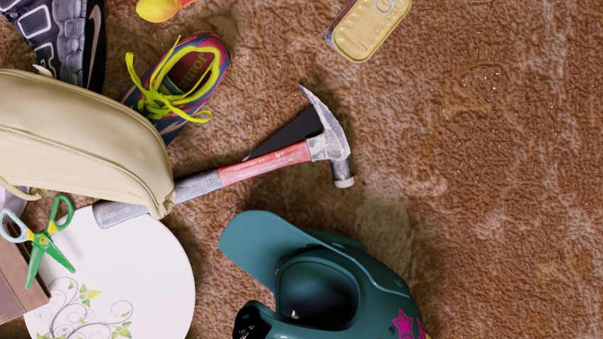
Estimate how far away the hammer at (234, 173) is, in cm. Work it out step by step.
Opposite edges: (92, 205), (347, 160)
Actual size across the line of sight ≈ 32.2 cm
Size in pixels = √((347 − 92)² + (205 − 160)²) = 259 px
Focal length ≈ 650 px
Depth = focal length × actual size ÷ size in pixels = 650 × 32.2 ÷ 259 = 80.8 cm
